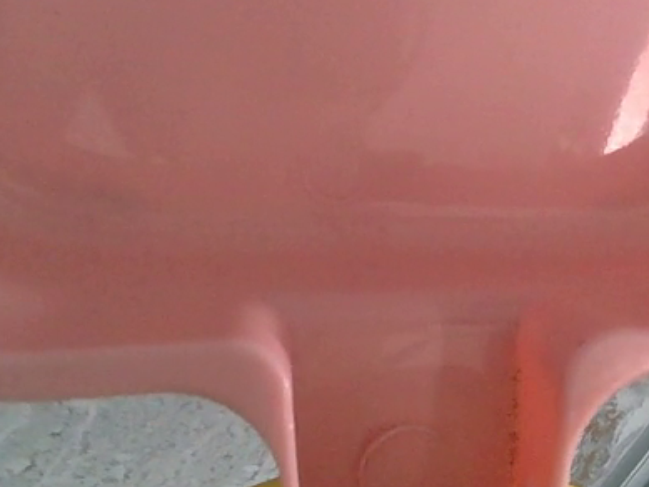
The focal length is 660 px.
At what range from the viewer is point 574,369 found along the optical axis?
2.10 inches

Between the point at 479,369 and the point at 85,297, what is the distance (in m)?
0.039

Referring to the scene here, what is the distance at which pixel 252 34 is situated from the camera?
8.2 cm

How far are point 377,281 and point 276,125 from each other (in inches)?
1.09

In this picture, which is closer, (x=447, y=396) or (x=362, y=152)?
(x=447, y=396)

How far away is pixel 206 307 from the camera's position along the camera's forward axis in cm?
6.4

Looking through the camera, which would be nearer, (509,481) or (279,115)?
(509,481)

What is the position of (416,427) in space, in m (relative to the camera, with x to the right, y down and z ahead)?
(0.008, 0.017, 0.059)

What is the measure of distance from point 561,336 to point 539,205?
31mm

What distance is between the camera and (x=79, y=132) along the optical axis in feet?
0.279

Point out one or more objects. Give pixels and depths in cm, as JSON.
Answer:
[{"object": "dustpan", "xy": [409, 197], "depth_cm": 8.5}]

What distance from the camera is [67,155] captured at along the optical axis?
0.085 metres

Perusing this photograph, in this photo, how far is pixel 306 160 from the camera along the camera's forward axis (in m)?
0.085

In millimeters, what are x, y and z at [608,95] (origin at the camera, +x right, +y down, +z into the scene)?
(37, -20, 83)

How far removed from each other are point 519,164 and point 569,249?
1.5 centimetres

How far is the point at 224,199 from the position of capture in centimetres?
8.6

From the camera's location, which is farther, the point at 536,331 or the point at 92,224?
the point at 92,224

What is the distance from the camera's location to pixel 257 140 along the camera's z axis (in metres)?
0.085
